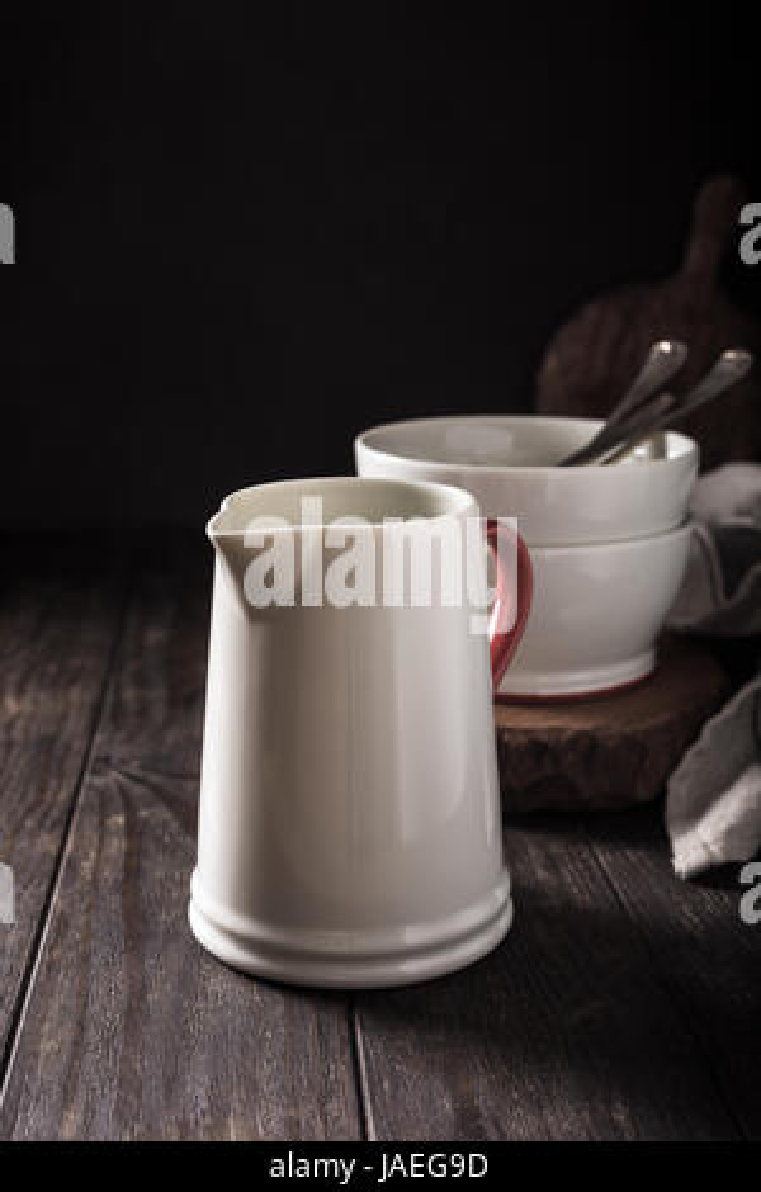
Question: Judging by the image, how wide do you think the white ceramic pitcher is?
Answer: Roughly 9.9 centimetres

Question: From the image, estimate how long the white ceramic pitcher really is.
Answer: Roughly 17.5 centimetres

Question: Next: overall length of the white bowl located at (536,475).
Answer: Roughly 13.9 centimetres

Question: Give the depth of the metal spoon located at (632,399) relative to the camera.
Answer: Roughly 99.5 centimetres

